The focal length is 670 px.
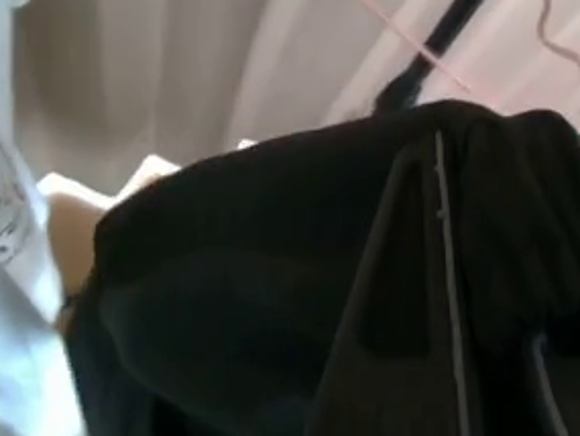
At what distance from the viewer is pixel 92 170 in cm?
121.3

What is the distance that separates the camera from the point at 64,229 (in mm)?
1286

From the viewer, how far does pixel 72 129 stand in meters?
1.07

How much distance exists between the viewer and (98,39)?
86.6cm
